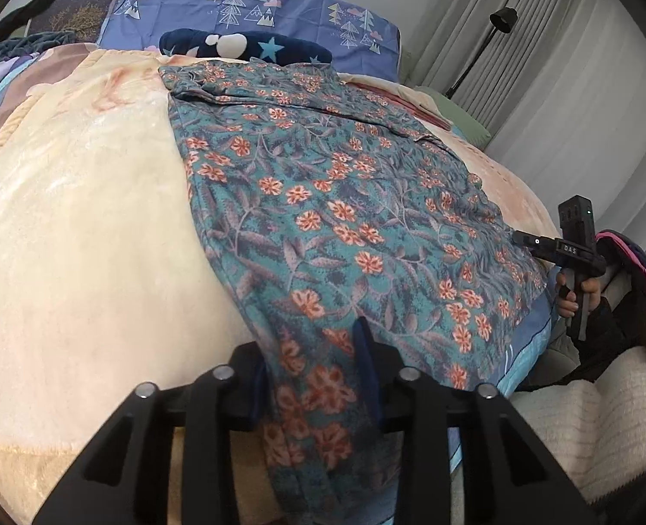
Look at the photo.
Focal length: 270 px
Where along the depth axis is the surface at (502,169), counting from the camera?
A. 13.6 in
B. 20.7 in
B
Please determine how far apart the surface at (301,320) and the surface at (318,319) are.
0.4 in
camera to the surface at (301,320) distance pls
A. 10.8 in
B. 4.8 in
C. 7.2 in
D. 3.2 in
B
